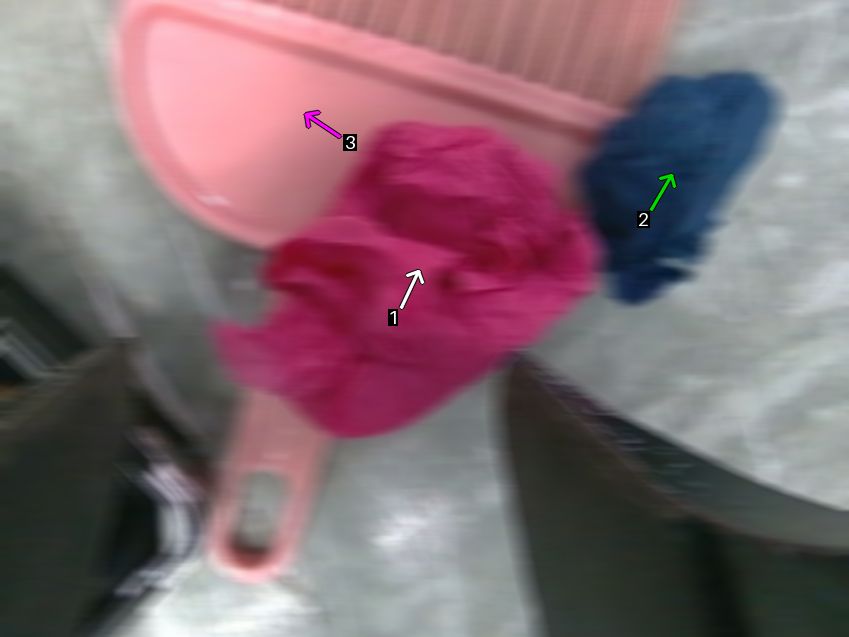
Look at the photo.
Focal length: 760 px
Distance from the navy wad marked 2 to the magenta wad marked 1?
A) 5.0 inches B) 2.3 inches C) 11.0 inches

B

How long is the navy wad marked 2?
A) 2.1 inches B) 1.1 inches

A

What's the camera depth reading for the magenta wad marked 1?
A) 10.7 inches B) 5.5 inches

B

